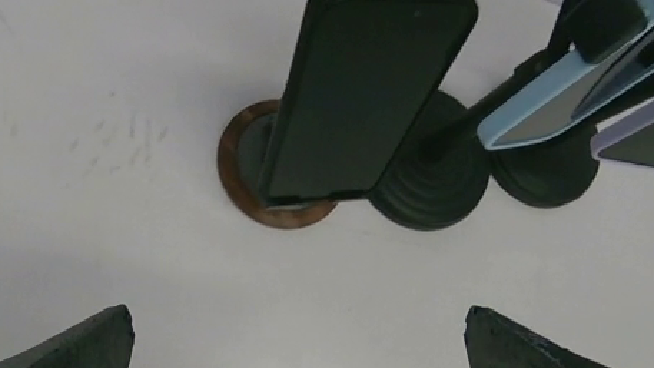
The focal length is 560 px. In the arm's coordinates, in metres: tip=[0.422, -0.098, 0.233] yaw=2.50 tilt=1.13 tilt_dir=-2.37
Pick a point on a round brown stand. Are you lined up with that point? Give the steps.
Round brown stand: at (245, 175)
Going straight down, the gripper lands at: (194, 354)
Gap right in the picture ~ 0.027 m
Gap up in the picture ~ 0.118 m
Picture right, in the arm's axes = (cos(yaw), sin(yaw)) = (cos(2.50), sin(2.50)) = (-0.801, 0.598)
Picture up, in the arm's axes = (-sin(yaw), cos(yaw)) = (-0.598, -0.801)
Move = gap right * picture right + gap up * picture up = 0.027 * (-0.801, 0.598) + 0.118 * (-0.598, -0.801) = (-0.092, -0.078) m
New position = tip + move = (0.422, -0.098) + (-0.092, -0.078) = (0.330, -0.176) m
Distance to move = sqrt((-0.092)**2 + (-0.078)**2) = 0.121 m
Lined up (within 0.02 m)? 0.121 >= 0.02, so no
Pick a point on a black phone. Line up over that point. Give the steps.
Black phone: at (372, 82)
Going straight down, the gripper lands at: (194, 354)
Gap right in the picture ~ 0.059 m
Gap up in the picture ~ 0.119 m
Picture right, in the arm's axes = (cos(yaw), sin(yaw)) = (cos(2.50), sin(2.50)) = (-0.801, 0.598)
Picture up, in the arm's axes = (-sin(yaw), cos(yaw)) = (-0.598, -0.801)
Move = gap right * picture right + gap up * picture up = 0.059 * (-0.801, 0.598) + 0.119 * (-0.598, -0.801) = (-0.118, -0.060) m
New position = tip + move = (0.422, -0.098) + (-0.118, -0.060) = (0.304, -0.158) m
Distance to move = sqrt((-0.118)**2 + (-0.060)**2) = 0.132 m
Lined up to begin with (within 0.02 m)? 0.132 >= 0.02, so no
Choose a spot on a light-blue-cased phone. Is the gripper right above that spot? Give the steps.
Light-blue-cased phone: at (616, 60)
Going straight down, the gripper lands at: (194, 354)
Gap right in the picture ~ 0.148 m
Gap up in the picture ~ 0.117 m
Picture right, in the arm's axes = (cos(yaw), sin(yaw)) = (cos(2.50), sin(2.50)) = (-0.801, 0.598)
Picture up, in the arm's axes = (-sin(yaw), cos(yaw)) = (-0.598, -0.801)
Move = gap right * picture right + gap up * picture up = 0.148 * (-0.801, 0.598) + 0.117 * (-0.598, -0.801) = (-0.189, -0.005) m
New position = tip + move = (0.422, -0.098) + (-0.189, -0.005) = (0.233, -0.103) m
Distance to move = sqrt((-0.189)**2 + (-0.005)**2) = 0.189 m
Lined up (within 0.02 m)? 0.189 >= 0.02, so no
